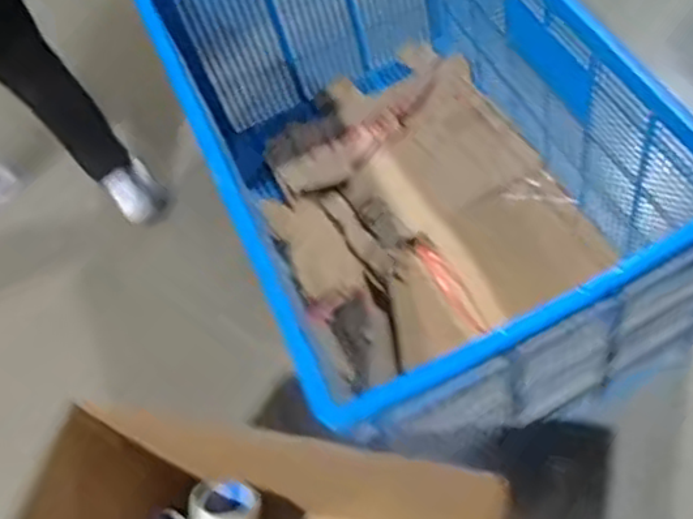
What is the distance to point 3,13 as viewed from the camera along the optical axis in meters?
1.589

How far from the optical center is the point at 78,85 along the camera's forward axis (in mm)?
1731

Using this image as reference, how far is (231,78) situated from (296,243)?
0.385m

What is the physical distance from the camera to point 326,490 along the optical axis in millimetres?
1403

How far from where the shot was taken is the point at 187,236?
1.916 metres

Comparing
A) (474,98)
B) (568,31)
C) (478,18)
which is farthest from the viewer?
(474,98)

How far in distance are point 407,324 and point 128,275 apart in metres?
0.737

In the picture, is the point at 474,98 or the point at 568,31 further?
the point at 474,98

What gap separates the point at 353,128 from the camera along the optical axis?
1.786 meters

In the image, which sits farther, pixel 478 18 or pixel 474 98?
pixel 474 98

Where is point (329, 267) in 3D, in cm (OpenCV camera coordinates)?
(-2.8, 1.1, 165.1)

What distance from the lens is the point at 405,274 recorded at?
1505 mm

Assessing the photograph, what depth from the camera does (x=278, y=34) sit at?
5.589 feet

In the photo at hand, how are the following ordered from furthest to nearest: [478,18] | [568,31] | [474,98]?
[474,98] > [478,18] > [568,31]

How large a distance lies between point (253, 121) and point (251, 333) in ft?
1.532

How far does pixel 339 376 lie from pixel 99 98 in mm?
806

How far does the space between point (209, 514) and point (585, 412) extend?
0.662 metres

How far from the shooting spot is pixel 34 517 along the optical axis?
1220 millimetres

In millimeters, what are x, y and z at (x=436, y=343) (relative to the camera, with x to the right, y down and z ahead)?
(173, 150, 1477)

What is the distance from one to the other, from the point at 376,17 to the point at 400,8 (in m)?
0.061

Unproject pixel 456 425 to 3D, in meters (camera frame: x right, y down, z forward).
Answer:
(0.163, 0.234, 1.160)

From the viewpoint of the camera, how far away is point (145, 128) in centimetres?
183.8
